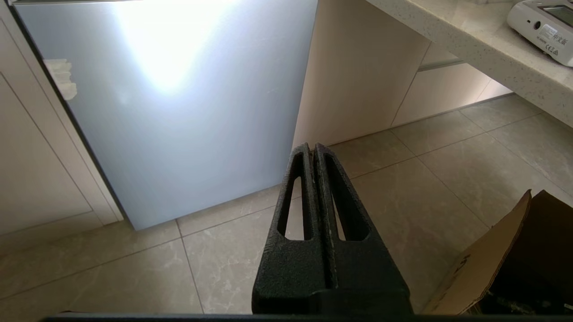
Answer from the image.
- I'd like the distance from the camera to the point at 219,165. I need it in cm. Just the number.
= 99.9
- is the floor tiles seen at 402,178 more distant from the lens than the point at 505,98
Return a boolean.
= false
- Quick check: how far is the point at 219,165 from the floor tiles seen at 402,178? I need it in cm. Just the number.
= 88.9
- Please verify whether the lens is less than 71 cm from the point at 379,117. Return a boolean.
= false
